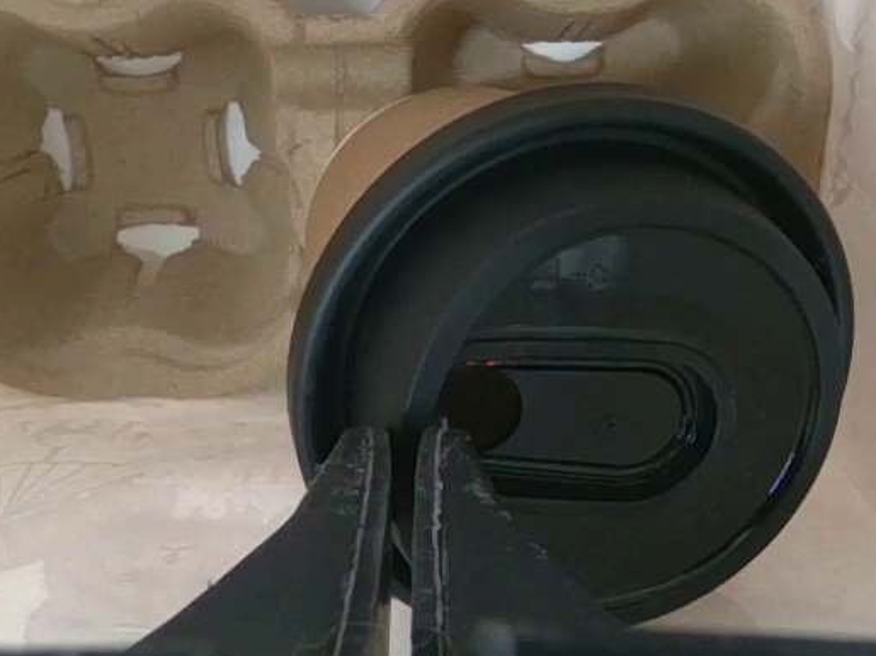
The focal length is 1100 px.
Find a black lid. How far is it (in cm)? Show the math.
Position in the image: (582, 281)
Edge pixels: (346, 219), (830, 441)
Size in pixels = √((830 - 346)² + (441 - 219)²) = 532 px
True size ≈ 7.6 cm
Depth = focal length × true size / size in pixels = 1100 × 7.6 / 532 = 15.7 cm
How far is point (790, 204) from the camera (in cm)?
15.7
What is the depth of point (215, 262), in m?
0.329
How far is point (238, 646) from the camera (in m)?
0.077
